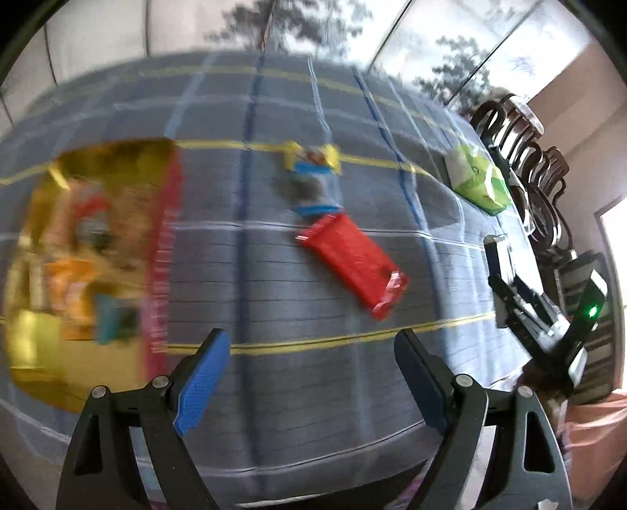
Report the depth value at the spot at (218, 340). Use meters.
I'd estimate 0.096 meters.
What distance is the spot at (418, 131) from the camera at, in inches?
I'd say 15.3 inches.
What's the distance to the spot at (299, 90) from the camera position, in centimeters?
Maybe 32.4 centimeters.
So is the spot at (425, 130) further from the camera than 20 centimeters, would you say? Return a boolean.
true
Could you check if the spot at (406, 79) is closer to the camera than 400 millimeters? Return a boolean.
false
